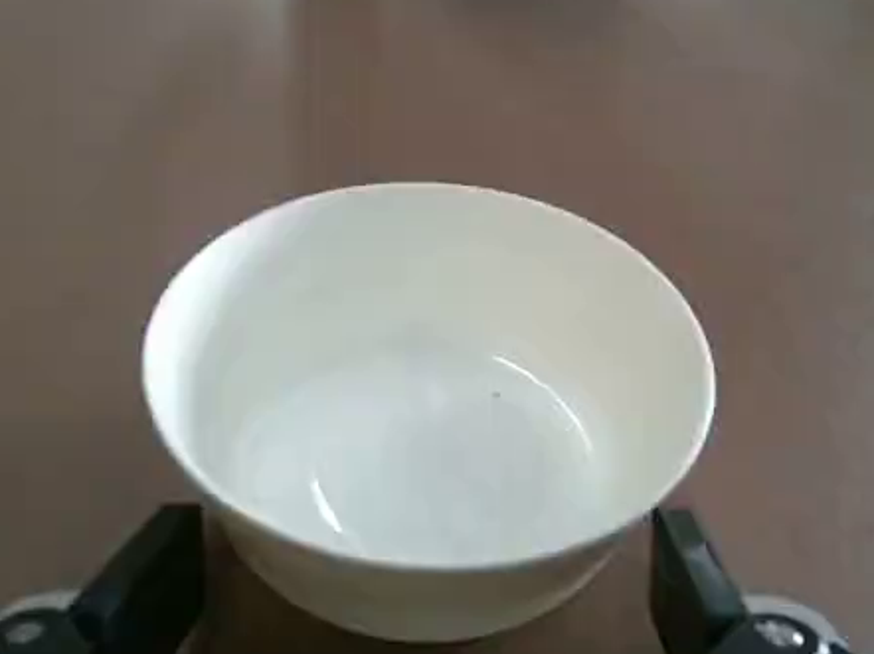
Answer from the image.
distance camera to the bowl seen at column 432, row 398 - 196 millimetres
